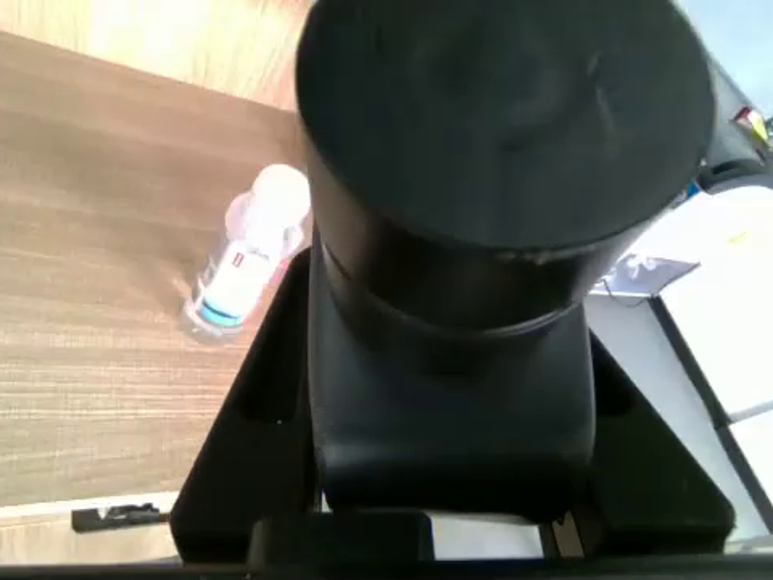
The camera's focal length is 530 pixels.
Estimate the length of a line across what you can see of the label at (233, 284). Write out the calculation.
True size ≈ 4.3 cm
Edges: (214, 274), (258, 298)
Size in the image = √((258 - 214)² + (298 - 274)²) = 50 px
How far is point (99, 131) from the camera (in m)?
0.537
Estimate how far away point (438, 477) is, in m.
0.070
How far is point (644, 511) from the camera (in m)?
0.071
